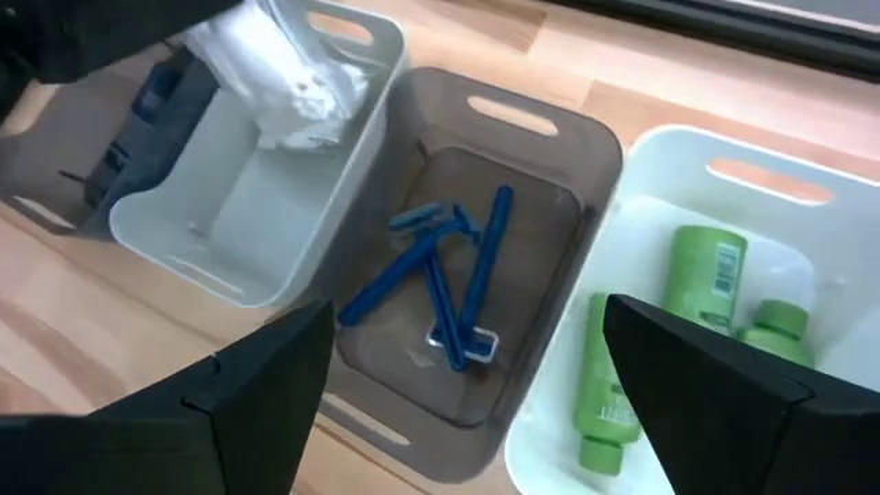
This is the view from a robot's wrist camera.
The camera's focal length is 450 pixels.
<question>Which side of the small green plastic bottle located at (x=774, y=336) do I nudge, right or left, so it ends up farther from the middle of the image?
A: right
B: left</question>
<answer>B</answer>
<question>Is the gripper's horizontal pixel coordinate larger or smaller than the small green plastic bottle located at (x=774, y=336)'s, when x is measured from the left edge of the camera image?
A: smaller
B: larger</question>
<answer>A</answer>
